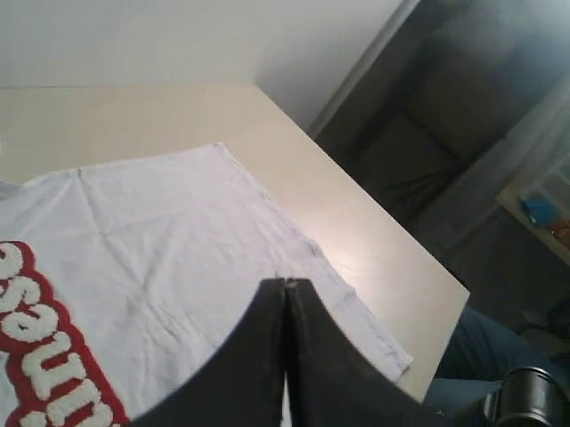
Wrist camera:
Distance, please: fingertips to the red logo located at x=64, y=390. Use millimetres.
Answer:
Around 356 millimetres.
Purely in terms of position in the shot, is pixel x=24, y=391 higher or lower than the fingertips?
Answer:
Lower.
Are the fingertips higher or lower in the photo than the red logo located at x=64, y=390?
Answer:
Higher.
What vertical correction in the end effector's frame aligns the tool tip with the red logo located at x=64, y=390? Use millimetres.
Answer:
224 millimetres down.
